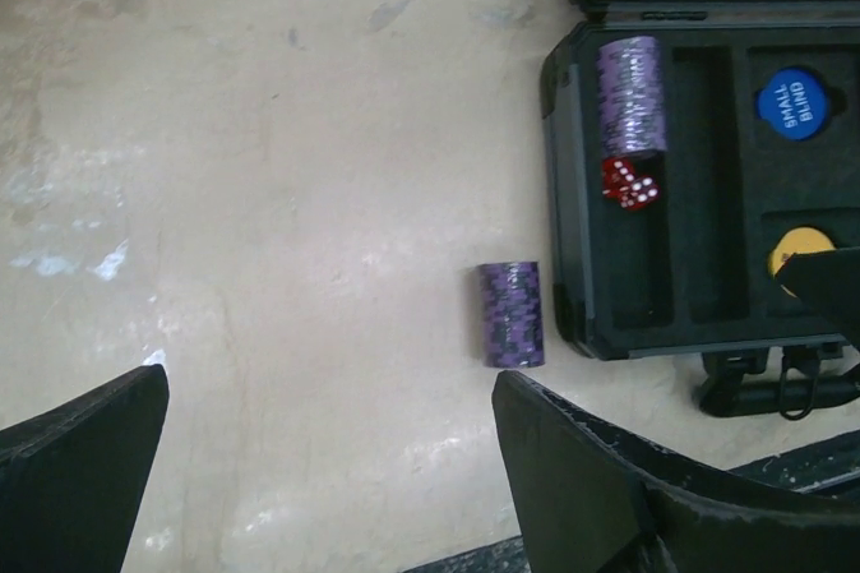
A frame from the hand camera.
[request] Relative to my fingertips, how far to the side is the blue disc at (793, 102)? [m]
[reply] right: 0.304
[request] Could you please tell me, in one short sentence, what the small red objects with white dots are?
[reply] They are dice.
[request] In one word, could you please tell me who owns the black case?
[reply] Unknown
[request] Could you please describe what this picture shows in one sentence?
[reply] A gripper is held over a pale, worn surface with a stack of purple and black poker chips on it, beside an open black case holding more chips, red dice, and blue and yellow discs.
